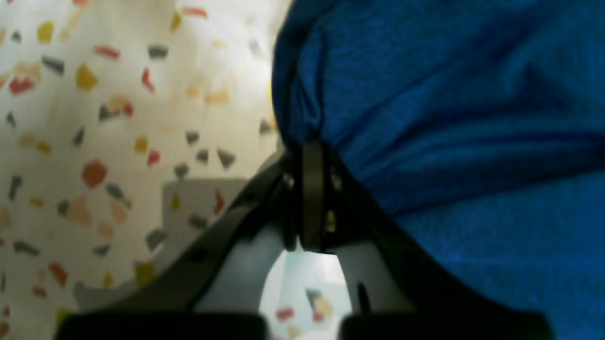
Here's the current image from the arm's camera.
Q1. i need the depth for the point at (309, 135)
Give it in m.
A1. 0.115

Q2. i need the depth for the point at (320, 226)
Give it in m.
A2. 0.099

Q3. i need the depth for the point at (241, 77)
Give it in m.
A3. 0.132

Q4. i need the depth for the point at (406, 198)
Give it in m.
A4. 0.118

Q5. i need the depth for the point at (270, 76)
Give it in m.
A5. 0.131

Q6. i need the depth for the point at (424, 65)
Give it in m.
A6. 0.115

